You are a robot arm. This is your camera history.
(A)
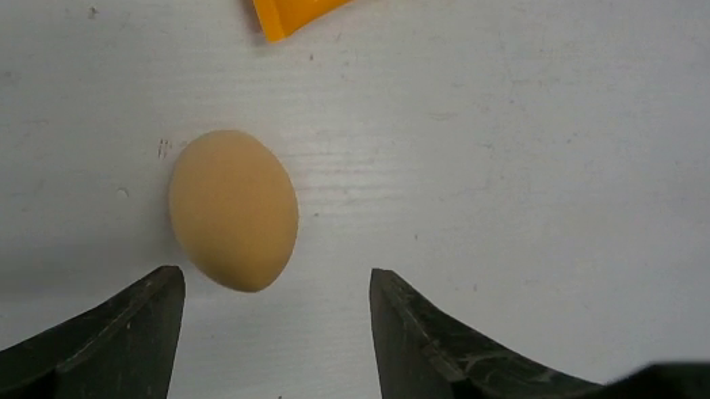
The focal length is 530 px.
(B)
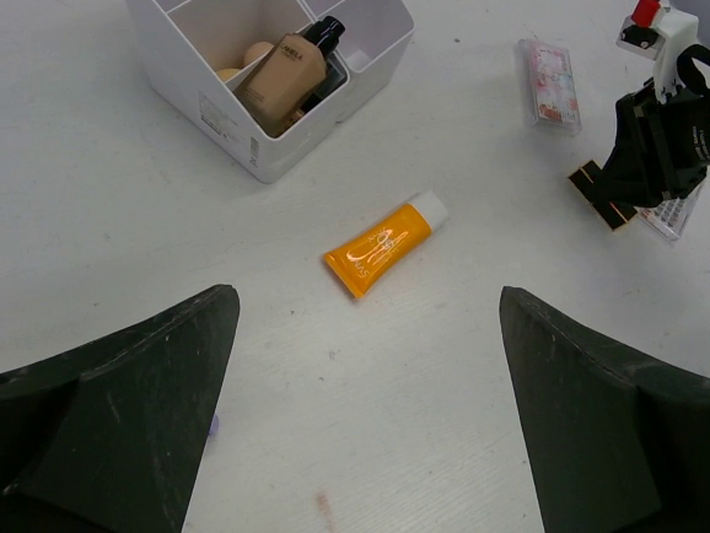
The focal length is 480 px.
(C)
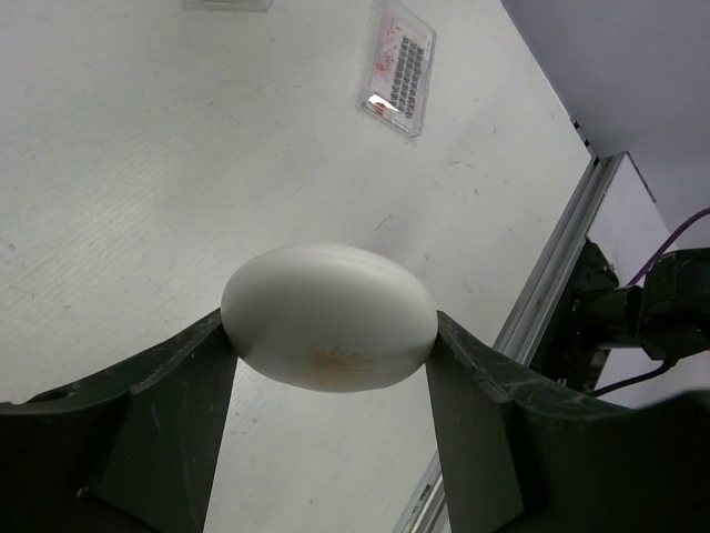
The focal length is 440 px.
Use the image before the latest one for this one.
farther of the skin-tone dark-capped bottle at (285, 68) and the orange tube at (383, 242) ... the orange tube
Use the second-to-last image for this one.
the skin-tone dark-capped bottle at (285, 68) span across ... 4.2 cm
